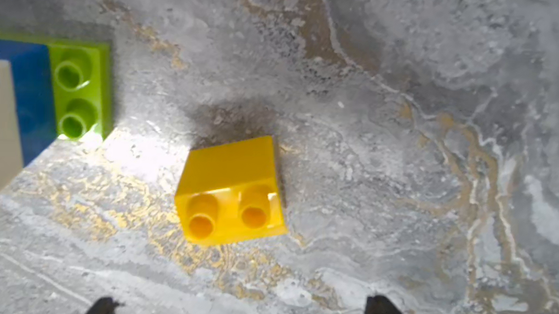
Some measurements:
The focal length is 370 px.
Operator: The loose yellow sloped brick seen at (x=231, y=190): how wide? Tell me briefly.
Robot: Around 3.3 centimetres across.
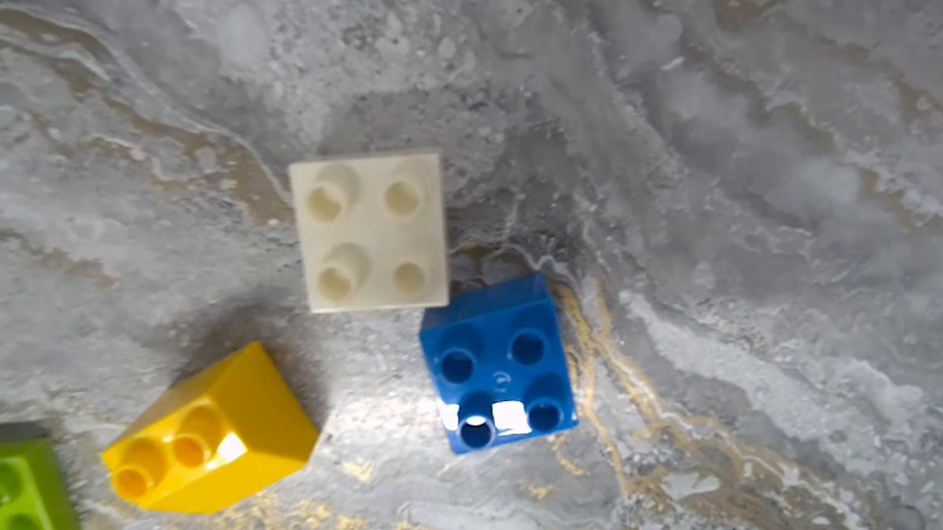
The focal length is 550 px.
Operator: The white brick seen at (x=369, y=231): how wide? Tell me briefly.
Robot: Around 3.2 centimetres across.
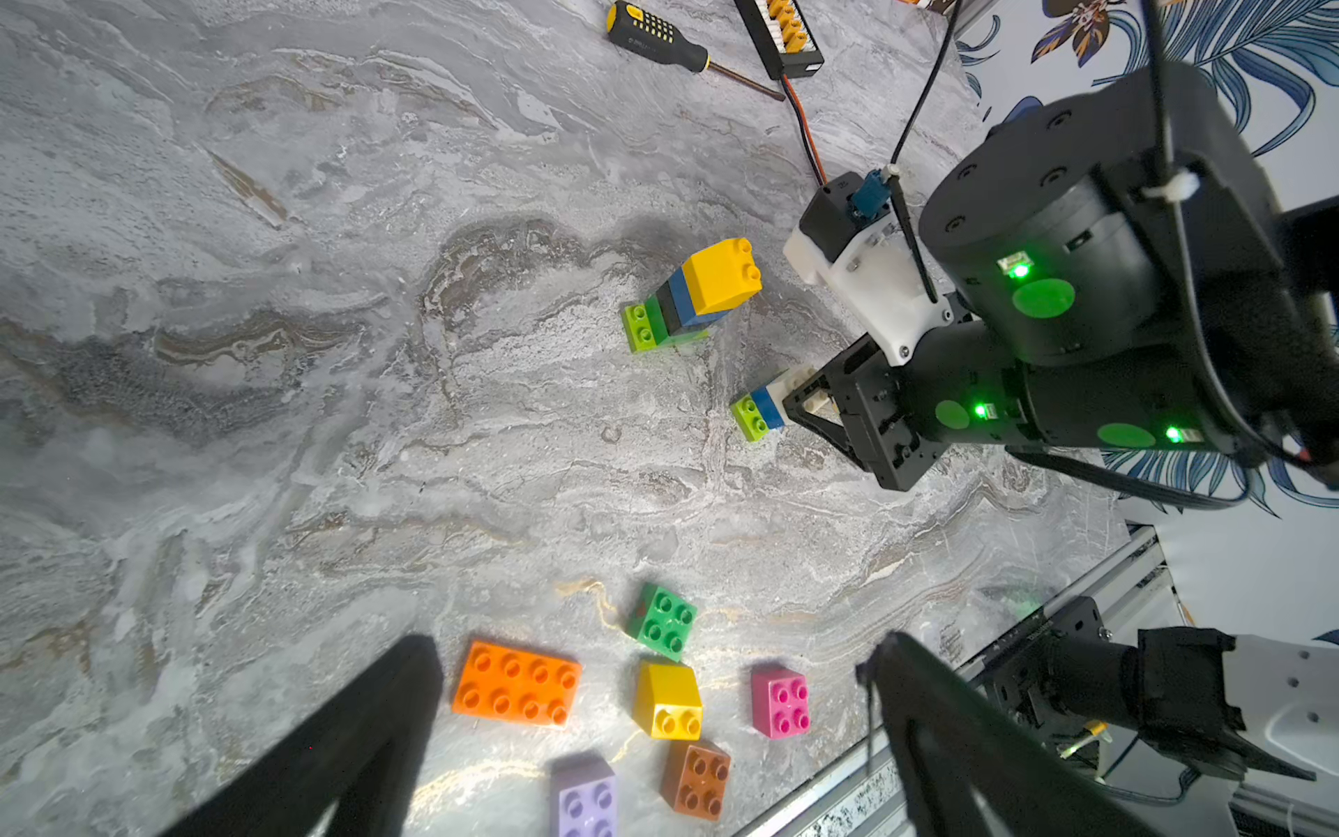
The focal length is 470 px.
Operator: The small yellow brick seen at (x=668, y=698): how wide? Tell me briefly.
Robot: Around 4.0 centimetres across.
